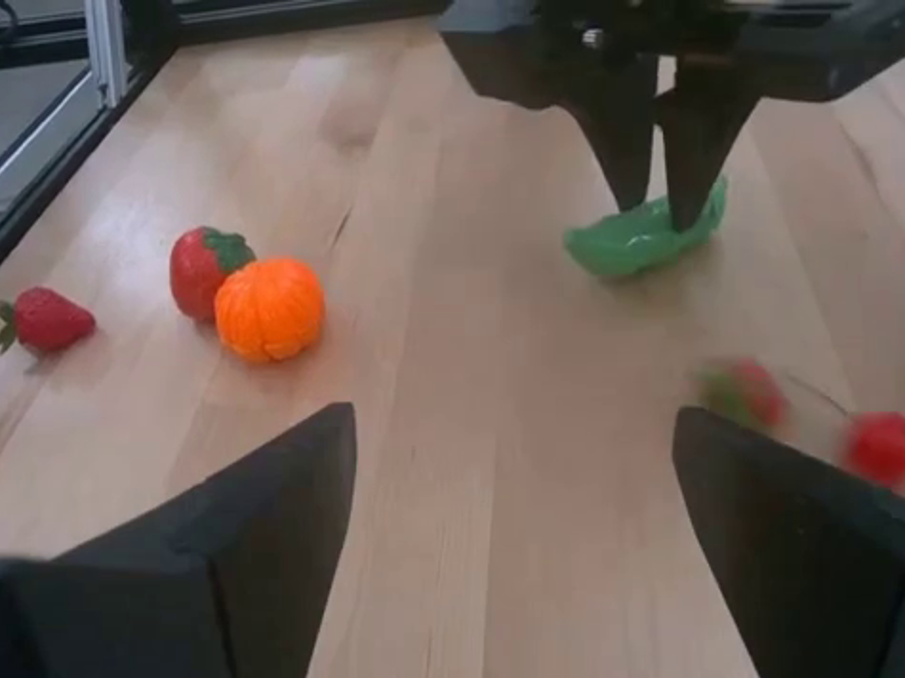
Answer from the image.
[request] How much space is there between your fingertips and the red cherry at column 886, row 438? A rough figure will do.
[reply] approx 18 centimetres
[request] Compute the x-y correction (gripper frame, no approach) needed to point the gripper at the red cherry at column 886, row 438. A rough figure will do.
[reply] right by 14 centimetres; down by 5 centimetres
